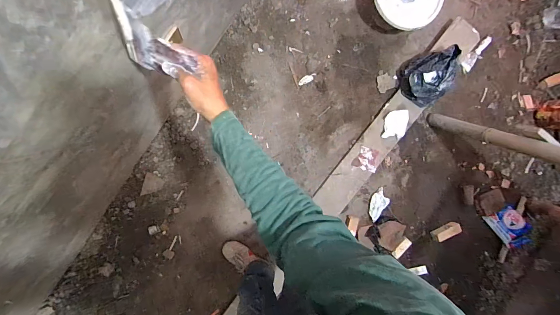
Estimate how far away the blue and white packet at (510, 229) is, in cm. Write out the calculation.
Edge pixels: (498, 211), (526, 244)
True span ≈ 22.0 cm
Apparent span = √((526 − 498)² + (244 − 211)²) = 43 px
Focal length ≈ 290 px
Distance = focal length × true span / apparent span = 290 × 22.0 / 43 = 148.4 cm
